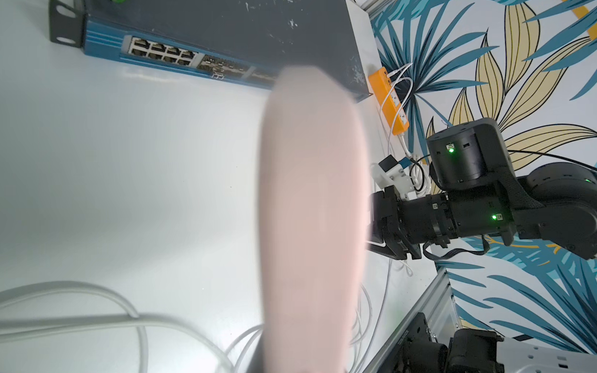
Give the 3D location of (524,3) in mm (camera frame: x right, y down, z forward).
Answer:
(474, -362, 512)

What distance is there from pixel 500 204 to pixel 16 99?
1.423ft

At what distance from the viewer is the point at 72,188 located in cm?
18.7

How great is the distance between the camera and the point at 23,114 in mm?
176

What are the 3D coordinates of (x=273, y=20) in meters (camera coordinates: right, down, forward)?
(-0.034, -0.216, 0.331)

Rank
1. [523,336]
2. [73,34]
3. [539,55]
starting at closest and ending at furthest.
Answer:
[73,34] < [539,55] < [523,336]

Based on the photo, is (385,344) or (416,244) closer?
(416,244)

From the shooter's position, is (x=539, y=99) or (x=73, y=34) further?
(x=539, y=99)

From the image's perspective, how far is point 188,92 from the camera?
269 millimetres

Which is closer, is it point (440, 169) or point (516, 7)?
point (440, 169)

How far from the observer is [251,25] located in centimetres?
30.0

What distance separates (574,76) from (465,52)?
20.2 centimetres

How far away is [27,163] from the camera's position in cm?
17.3

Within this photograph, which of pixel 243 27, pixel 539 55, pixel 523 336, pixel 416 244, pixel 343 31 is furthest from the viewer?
pixel 523 336

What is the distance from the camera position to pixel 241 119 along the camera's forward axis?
312mm

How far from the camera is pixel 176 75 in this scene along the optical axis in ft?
0.86

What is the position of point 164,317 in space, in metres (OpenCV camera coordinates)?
(-0.117, 0.107, 0.213)

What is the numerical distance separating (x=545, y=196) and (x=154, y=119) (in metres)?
0.39

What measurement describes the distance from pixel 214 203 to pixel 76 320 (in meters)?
0.14

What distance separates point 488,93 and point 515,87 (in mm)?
45

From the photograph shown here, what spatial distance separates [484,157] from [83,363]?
371 millimetres

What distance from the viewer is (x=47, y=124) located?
0.18 m

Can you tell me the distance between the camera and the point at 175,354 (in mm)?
213
